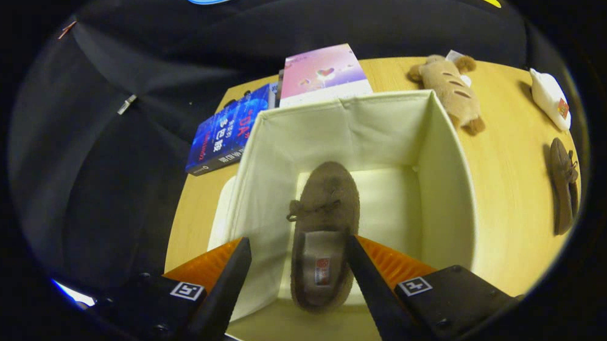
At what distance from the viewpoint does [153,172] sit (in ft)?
2.138

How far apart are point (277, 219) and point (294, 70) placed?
1.084ft

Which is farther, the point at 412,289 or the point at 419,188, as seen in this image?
the point at 419,188

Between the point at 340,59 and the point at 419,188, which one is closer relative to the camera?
the point at 419,188

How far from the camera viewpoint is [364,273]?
0.099 metres

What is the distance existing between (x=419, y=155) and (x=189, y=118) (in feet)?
2.836

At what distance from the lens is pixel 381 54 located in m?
0.467

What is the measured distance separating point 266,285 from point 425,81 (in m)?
0.483

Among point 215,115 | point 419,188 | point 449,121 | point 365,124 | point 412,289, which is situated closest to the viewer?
point 412,289

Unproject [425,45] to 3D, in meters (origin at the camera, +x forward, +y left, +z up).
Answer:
(0.395, -0.369, 0.422)

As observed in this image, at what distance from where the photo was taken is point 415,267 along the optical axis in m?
0.087

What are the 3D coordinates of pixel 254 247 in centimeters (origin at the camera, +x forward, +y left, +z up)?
(19.2, 5.1, -9.4)

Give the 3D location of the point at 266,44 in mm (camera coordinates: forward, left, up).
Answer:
(475, 110, 433)

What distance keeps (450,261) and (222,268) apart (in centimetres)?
17.7

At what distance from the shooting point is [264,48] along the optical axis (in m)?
0.492

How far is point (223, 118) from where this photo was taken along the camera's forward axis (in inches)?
17.66

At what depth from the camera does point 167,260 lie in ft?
1.217

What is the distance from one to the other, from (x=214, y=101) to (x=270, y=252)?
2.442 feet

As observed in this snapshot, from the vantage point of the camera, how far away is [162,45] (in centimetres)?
41.8

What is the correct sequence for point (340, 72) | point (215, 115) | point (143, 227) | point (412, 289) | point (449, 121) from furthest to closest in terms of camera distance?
point (143, 227) > point (215, 115) > point (340, 72) > point (449, 121) > point (412, 289)

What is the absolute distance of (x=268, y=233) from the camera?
0.222 m

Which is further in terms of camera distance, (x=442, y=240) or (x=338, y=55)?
(x=338, y=55)

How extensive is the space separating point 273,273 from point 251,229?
0.317 feet
